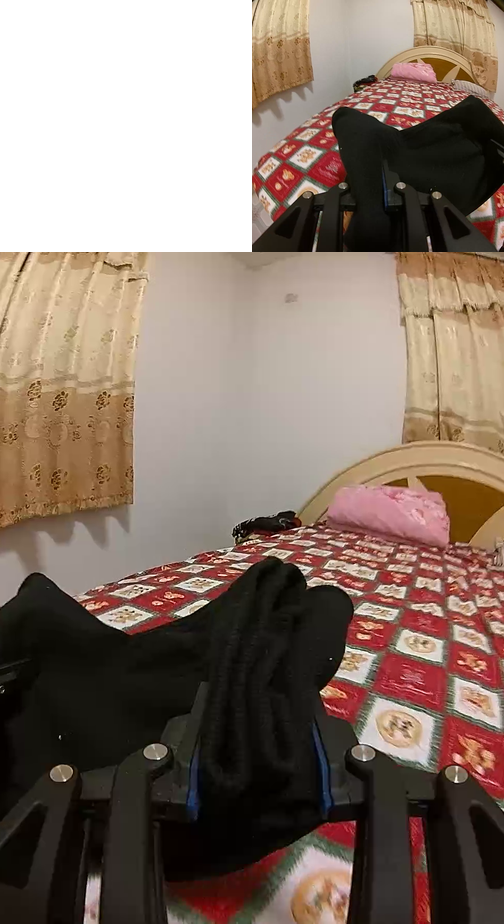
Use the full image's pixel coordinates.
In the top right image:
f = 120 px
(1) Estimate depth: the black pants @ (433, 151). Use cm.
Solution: About 14.3 cm.
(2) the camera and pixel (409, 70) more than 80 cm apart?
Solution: Yes.
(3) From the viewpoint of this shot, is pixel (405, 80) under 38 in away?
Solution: No.
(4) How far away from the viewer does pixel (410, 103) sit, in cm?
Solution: About 63.1 cm.
